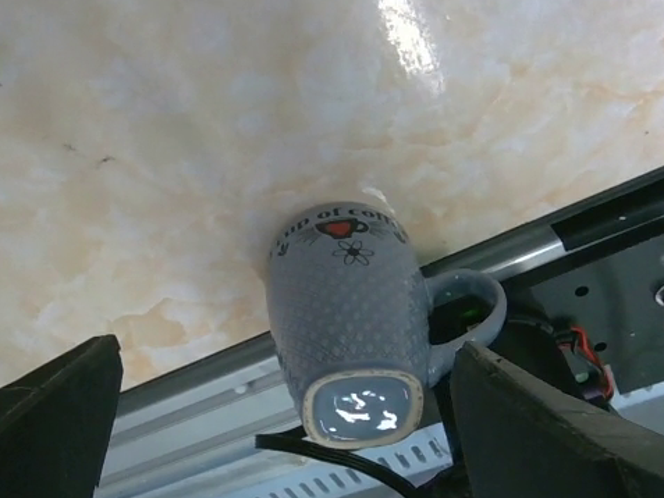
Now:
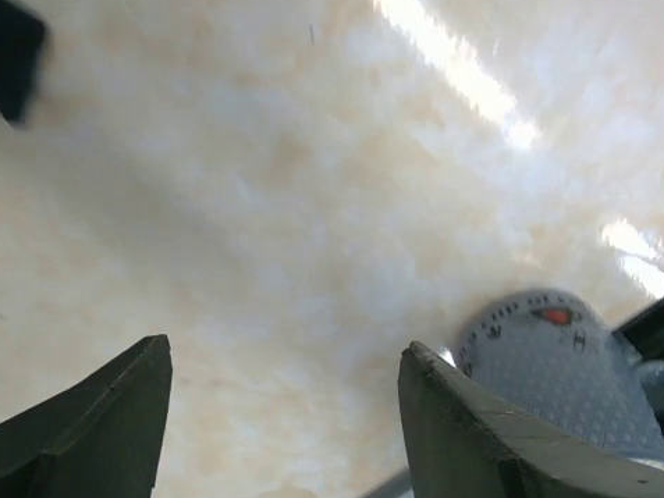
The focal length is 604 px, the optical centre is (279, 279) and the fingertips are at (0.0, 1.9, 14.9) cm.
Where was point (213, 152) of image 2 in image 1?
out of view
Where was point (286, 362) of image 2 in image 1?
[192, 156]
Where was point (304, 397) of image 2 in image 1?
[204, 205]
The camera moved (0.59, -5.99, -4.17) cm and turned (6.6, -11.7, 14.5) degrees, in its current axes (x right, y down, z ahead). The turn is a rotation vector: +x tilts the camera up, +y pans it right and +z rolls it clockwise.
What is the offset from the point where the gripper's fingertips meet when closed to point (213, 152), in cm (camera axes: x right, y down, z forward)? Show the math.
Match in image 1: out of view, so can't triangulate
Depth by eye ≈ 24.3 cm
Right of the camera = (x − centre x) × depth / focal length = (213 − 279) × 24.3 / 604 = -2.7 cm
Down from the camera = (y − centre y) × depth / focal length = (152 − 279) × 24.3 / 604 = -5.1 cm
Offset = (right, down, depth) − fingertips = (-2.7, -5.1, 24.3) − (0.0, 1.9, 14.9) = (-2.7, -7.0, 9.4) cm
Between the fingers? no
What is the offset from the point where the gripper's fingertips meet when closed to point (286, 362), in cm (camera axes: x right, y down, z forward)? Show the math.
Match in image 1: (192, 156)
Lens distortion: small
Without the rotation = (192, 156) rotated by (-6.6, 11.7, -14.5) degrees = (297, 237)
Shift in y = 237 − 362 = -125 px
Pixels from centre = 237 − 279 = -42 px
Depth = (focal length × move down − pixels from centre × move ahead) / shift = (604 × (-5.99) − (-42) × (-4.17)) / (-125) = (-3617.96 − 175.14) / (-125) = -3793.1 / (-125) = 30.3 cm
Right of the camera = (x − centre x) × depth / focal length = (286 − 279) × 30.3 / 604 = 0.4 cm
Down from the camera = (y − centre y) × depth / focal length = (362 − 279) × 30.3 / 604 = 4.2 cm
Offset = (right, down, depth) − fingertips = (0.4, 4.2, 30.3) − (0.0, 1.9, 14.9) = (0.4, 2.3, 15.4) cm
Between the fingers? no
